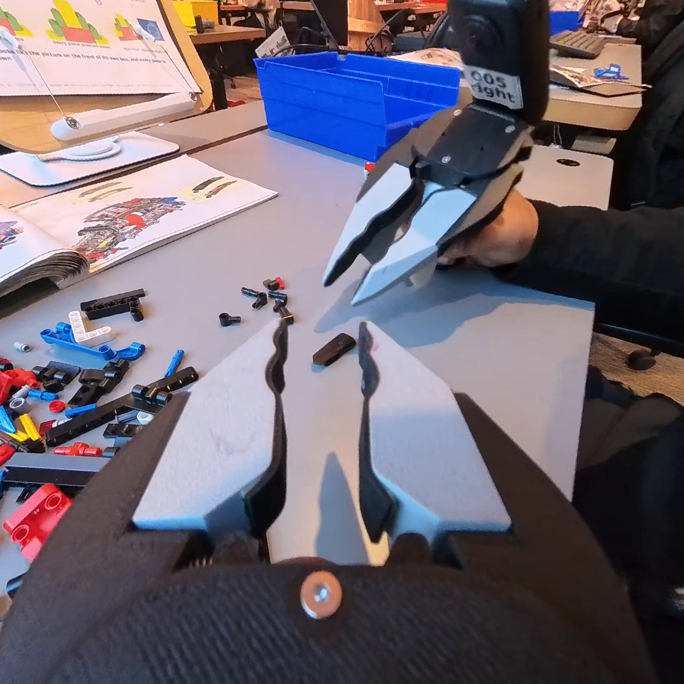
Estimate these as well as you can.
Along the camera's viewing axis, pixel x=86, y=429 is 18.9 centimeters out.
The camera is separated from pixel x=427, y=239 by 22.3 centimeters.
The offset in depth of the blue bin at x=349, y=98 relative to pixel x=483, y=366 is 27.1 centimeters.
The depth of the grey table at x=469, y=367 is 24.7 centimeters.
Of pixel x=552, y=331 and pixel x=530, y=539, the more distant from the viewpoint is pixel x=552, y=331.
As far as I can tell, pixel x=173, y=509 is 6.2 centimeters from the camera.
Measured from the camera, pixel x=365, y=459 is 7.6 centimeters away.
Between the grey table at x=469, y=367 and the blue bin at x=349, y=98, the distance is 46.9 centimeters.
